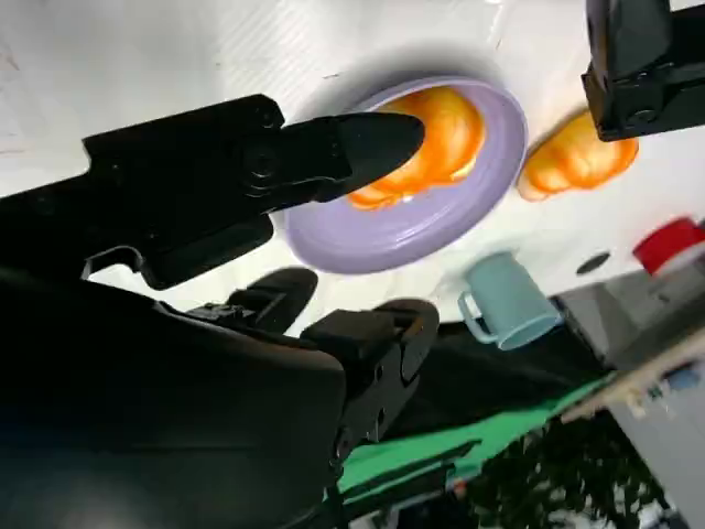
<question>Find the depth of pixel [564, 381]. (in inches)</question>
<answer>About 37.7 inches from the camera.</answer>
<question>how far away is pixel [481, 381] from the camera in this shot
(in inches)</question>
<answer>36.3 inches.</answer>
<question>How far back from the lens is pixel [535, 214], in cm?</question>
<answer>Somewhere near 47.5 centimeters.</answer>
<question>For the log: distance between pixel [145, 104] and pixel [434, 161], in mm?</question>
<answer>Just about 170 millimeters.</answer>
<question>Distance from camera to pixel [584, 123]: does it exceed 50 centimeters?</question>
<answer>no</answer>
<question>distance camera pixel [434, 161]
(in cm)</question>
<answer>It's roughly 27.5 centimeters from the lens.</answer>
